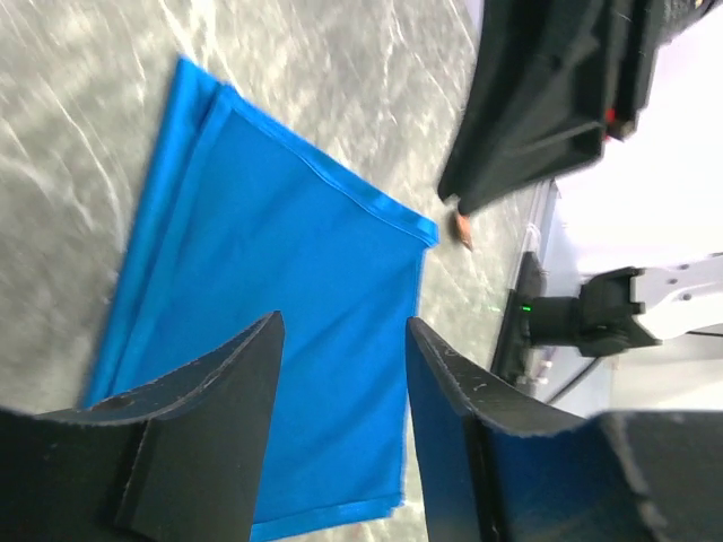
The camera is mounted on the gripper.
Depth estimate for point 525,210, please. (in centimeters)
63.1
Depth estimate for point 121,167, please. (in centimeters)
20.7
Depth estimate for point 260,220, please. (in centimeters)
26.4
Depth estimate for point 92,49, please. (in centimeters)
20.1
